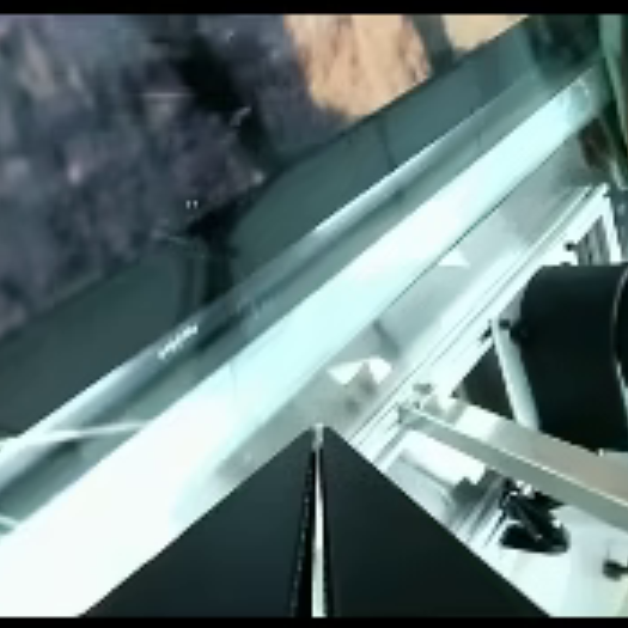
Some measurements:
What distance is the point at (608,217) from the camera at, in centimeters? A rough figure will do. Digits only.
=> 78
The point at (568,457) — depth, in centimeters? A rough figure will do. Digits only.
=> 44
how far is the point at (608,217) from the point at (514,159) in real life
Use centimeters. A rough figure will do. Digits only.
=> 16
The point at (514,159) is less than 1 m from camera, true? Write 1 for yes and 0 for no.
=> 1
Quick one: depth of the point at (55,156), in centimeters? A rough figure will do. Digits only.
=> 38
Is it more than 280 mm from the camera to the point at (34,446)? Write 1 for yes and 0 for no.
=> 1
